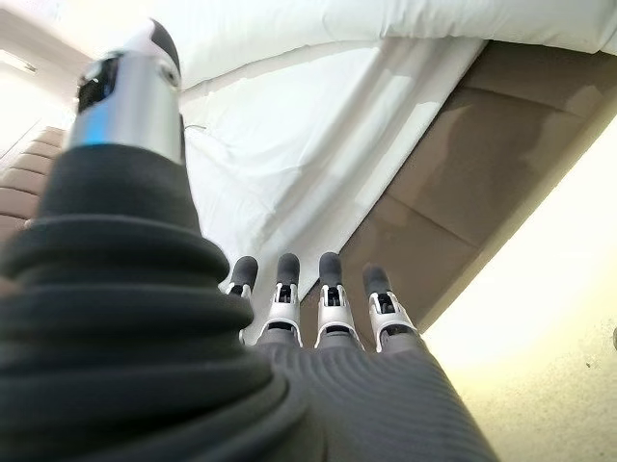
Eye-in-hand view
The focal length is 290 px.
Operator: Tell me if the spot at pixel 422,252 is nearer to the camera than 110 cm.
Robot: yes
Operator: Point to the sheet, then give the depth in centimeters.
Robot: 318,144, 44.6 cm
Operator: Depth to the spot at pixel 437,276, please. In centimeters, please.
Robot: The spot at pixel 437,276 sits about 43.9 cm away.
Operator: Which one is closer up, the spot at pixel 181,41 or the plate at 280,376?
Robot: No plate in view, so I can't say.
